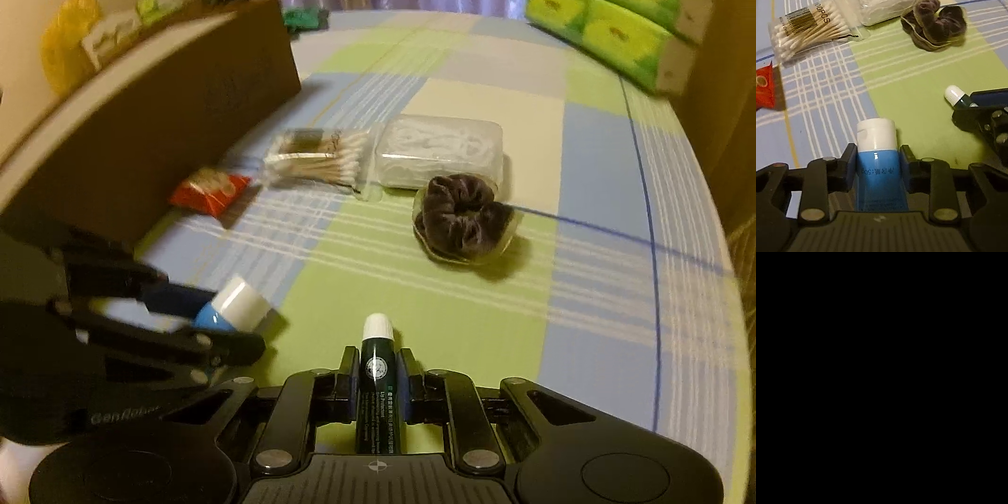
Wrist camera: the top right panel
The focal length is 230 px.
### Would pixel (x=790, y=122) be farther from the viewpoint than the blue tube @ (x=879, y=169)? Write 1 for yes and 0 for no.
1

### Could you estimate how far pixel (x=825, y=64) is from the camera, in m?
0.205 metres

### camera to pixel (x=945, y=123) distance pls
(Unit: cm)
19.2 centimetres

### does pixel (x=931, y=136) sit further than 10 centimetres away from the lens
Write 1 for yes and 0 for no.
1

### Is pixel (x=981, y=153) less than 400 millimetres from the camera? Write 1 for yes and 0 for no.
1

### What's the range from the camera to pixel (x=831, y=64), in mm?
205 millimetres

